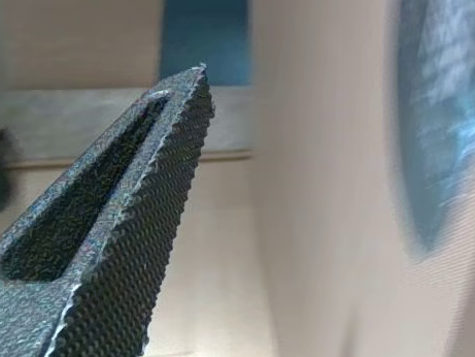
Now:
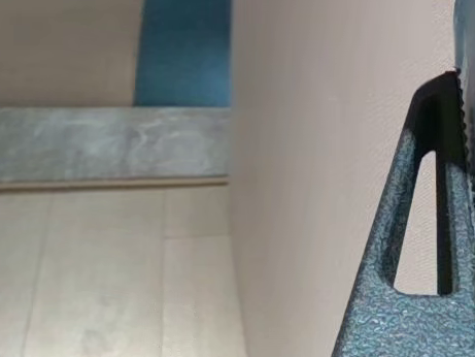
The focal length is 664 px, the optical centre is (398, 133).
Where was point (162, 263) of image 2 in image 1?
[190, 233]
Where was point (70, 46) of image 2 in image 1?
[95, 32]
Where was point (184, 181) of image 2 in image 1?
[209, 156]
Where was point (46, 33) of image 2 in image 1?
[72, 20]
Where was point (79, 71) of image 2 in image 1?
[105, 55]
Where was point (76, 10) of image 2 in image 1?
out of view
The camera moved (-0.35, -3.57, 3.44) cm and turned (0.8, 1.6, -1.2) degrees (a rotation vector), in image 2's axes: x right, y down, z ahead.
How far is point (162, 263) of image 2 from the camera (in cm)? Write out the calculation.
Match in image 1: (190, 233)
Lens distortion: small
Without the rotation = (190, 233) rotated by (-0.8, -1.6, 1.2) degrees = (167, 239)
Disparity in y = 239 - 263 = -24 px
Pixels from centre = 239 - 133 = 106 px
Depth = (focal length · move down - pixels from centre · move ahead) / disparity = (664 · (-3.57) - 106 · 3.44) / (-24) = (-2370.48 - 364.64) / (-24) = -2735.12 / (-24) = 114.0 cm
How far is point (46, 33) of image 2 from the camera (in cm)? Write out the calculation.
Match in image 1: (72, 20)
Lens distortion: small
Without the rotation = (72, 20) rotated by (-0.8, -1.6, 1.2) degrees = (52, 21)
Disparity in y = 21 - 33 = -12 px
Pixels from centre = 21 - 133 = -112 px
Depth = (focal length · move down - pixels from centre · move ahead) / disparity = (664 · (-3.57) - (-112) · 3.44) / (-12) = (-2370.48 - (-385.28)) / (-12) = -1985.2 / (-12) = 165.4 cm
